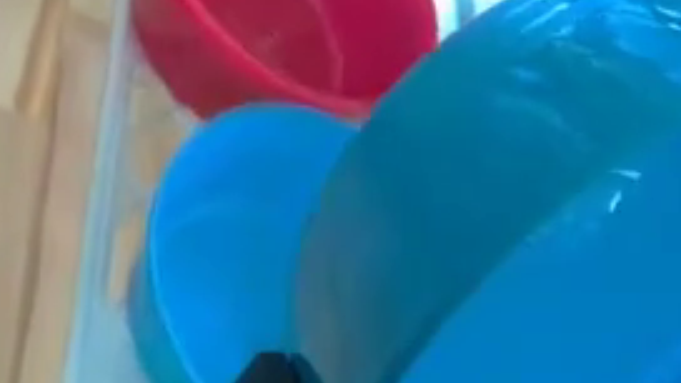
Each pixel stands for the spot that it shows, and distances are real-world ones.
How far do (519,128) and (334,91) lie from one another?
0.863 feet

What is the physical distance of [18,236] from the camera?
1.298ft

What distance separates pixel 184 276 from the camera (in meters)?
0.247

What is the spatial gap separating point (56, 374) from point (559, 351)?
0.291m

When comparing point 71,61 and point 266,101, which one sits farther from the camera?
point 71,61

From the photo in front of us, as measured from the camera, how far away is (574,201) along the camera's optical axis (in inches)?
2.81

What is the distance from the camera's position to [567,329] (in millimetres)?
151

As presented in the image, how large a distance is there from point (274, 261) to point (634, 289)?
0.526 ft

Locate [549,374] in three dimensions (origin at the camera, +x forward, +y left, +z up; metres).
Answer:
(0.154, -0.038, -0.034)

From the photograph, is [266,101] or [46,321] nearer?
[266,101]

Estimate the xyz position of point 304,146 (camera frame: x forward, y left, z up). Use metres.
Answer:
(0.277, 0.013, 0.015)

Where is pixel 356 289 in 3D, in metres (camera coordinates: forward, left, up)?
(0.088, -0.002, -0.010)

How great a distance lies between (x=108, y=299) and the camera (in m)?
0.249

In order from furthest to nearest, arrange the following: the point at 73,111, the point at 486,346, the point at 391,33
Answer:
the point at 73,111 > the point at 391,33 > the point at 486,346

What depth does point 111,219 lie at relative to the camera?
26.0 centimetres

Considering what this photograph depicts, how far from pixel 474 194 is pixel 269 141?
192 mm

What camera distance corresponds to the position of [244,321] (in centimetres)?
27.6

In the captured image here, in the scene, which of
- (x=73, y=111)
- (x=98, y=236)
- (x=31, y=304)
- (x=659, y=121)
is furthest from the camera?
(x=73, y=111)

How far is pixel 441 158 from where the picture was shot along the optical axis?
8.8cm

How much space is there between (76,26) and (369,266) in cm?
43.4

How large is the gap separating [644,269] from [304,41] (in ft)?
0.757

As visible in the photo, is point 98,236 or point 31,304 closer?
point 98,236

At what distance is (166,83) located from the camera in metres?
0.296
